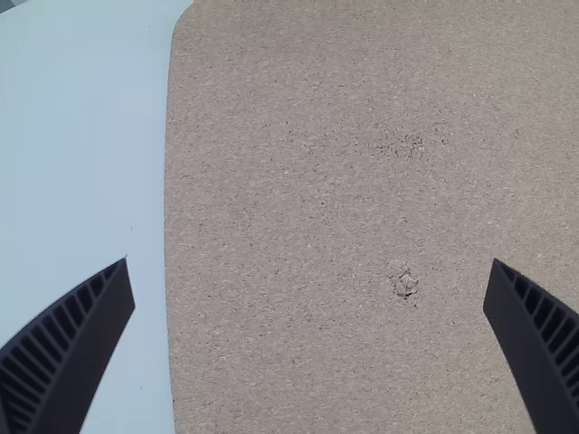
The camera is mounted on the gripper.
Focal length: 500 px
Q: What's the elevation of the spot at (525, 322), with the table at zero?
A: Its height is 137 millimetres.
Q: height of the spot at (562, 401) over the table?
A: Its height is 154 millimetres.
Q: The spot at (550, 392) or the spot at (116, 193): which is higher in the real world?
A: The spot at (550, 392) is higher.
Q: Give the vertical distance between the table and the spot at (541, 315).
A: Its height is 138 millimetres.
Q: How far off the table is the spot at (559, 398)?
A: Its height is 153 millimetres.
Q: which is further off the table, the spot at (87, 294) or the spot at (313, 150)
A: It's the spot at (87, 294).
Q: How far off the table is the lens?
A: It's 245 millimetres up.
